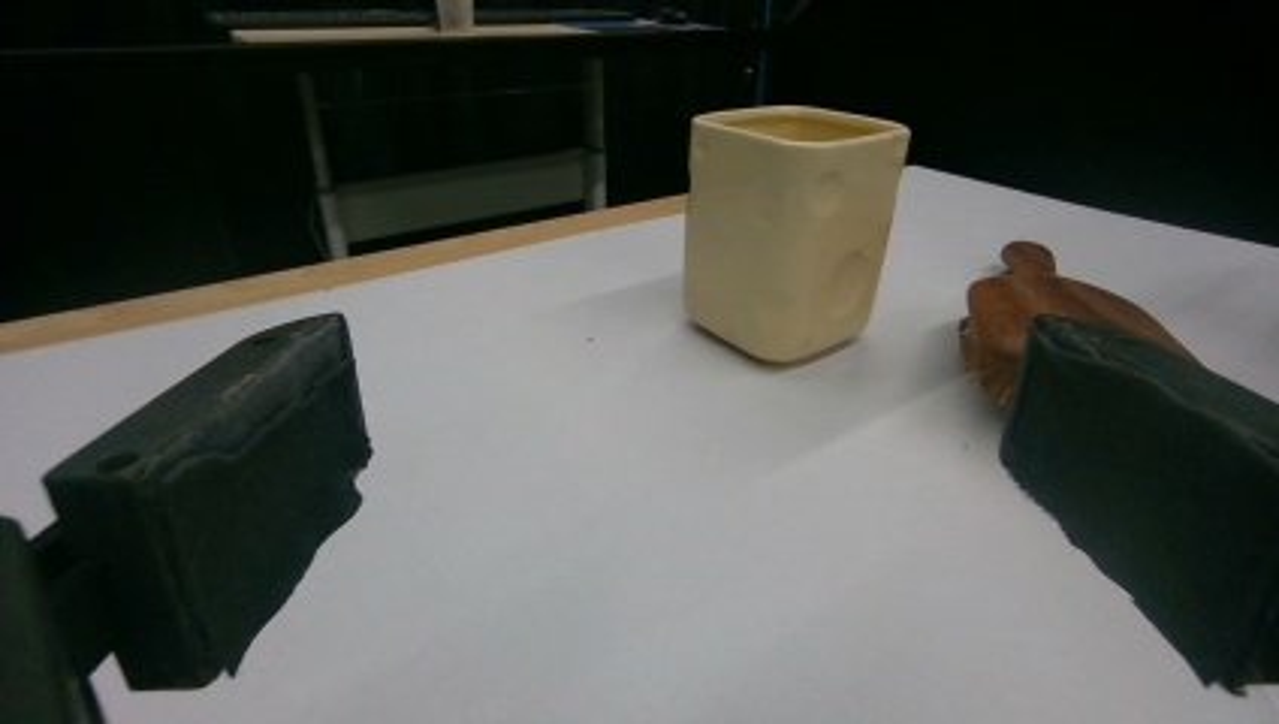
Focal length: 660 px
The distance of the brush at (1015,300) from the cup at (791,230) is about 11.2cm.
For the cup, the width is 9.8cm.
